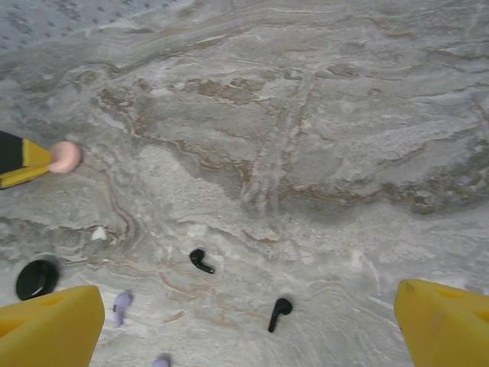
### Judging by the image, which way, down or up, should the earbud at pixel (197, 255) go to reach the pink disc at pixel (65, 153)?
up

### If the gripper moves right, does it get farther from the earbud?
yes

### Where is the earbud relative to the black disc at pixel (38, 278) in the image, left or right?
right

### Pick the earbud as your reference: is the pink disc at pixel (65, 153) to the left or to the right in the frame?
left

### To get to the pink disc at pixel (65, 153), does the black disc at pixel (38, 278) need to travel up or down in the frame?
up

